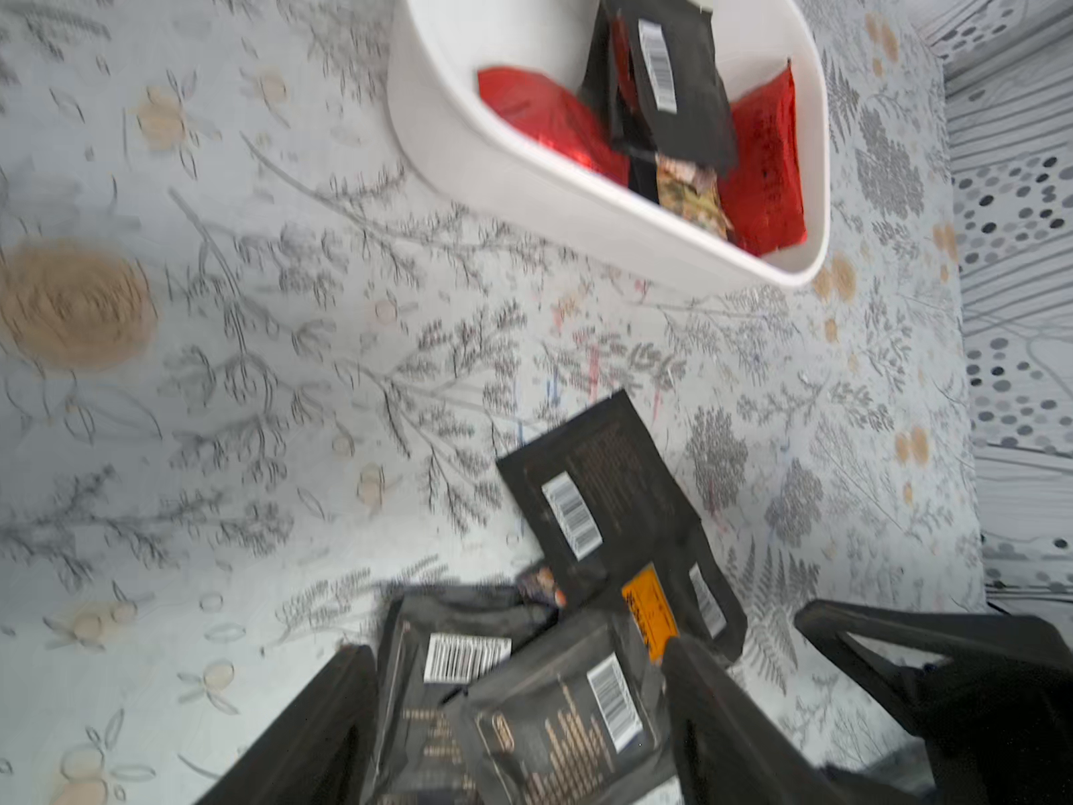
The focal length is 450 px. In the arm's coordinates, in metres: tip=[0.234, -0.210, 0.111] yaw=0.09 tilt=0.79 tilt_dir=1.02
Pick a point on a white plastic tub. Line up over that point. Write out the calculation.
White plastic tub: pixel (479, 160)
Spot straight below the gripper: (379, 570)
Offset right in the image ≈ 0.018 m
Offset up in the image ≈ 0.145 m
Image right, in the arm's axes = (cos(yaw), sin(yaw)) = (cos(0.09), sin(0.09)) = (0.996, 0.090)
Image up, in the arm's axes = (-sin(yaw), cos(yaw)) = (-0.090, 0.996)
Move = offset right × image right + offset up × image up = 0.018 × (0.996, 0.090) + 0.145 × (-0.090, 0.996) = (0.005, 0.146) m
New position = tip + move = (0.234, -0.210) + (0.005, 0.146) = (0.239, -0.064) m
Length of the move = √(0.005² + 0.146²) = 0.146 m
Lined up to begin with (within 0.02 m)? 0.146 ≥ 0.02, so no
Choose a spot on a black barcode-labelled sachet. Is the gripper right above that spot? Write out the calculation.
Black barcode-labelled sachet: pixel (568, 504)
Spot straight below the gripper: (379, 570)
Offset right in the image ≈ 0.086 m
Offset up in the image ≈ 0.022 m
Image right, in the arm's axes = (cos(yaw), sin(yaw)) = (cos(0.09), sin(0.09)) = (0.996, 0.090)
Image up, in the arm's axes = (-sin(yaw), cos(yaw)) = (-0.090, 0.996)
Move = offset right × image right + offset up × image up = 0.086 × (0.996, 0.090) + 0.022 × (-0.090, 0.996) = (0.084, 0.030) m
New position = tip + move = (0.234, -0.210) + (0.084, 0.030) = (0.318, -0.180) m
Length of the move = √(0.084² + 0.030²) = 0.089 m
Lined up (within 0.02 m)? 0.089 ≥ 0.02, so no
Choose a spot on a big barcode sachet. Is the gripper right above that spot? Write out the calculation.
Big barcode sachet: pixel (608, 512)
Spot straight below the gripper: (379, 570)
Offset right in the image ≈ 0.108 m
Offset up in the image ≈ 0.018 m
Image right, in the arm's axes = (cos(yaw), sin(yaw)) = (cos(0.09), sin(0.09)) = (0.996, 0.090)
Image up, in the arm's axes = (-sin(yaw), cos(yaw)) = (-0.090, 0.996)
Move = offset right × image right + offset up × image up = 0.108 × (0.996, 0.090) + 0.018 × (-0.090, 0.996) = (0.106, 0.028) m
New position = tip + move = (0.234, -0.210) + (0.106, 0.028) = (0.340, -0.182) m
Length of the move = √(0.106² + 0.028²) = 0.110 m
Lined up (within 0.02 m)? 0.110 ≥ 0.02, so no
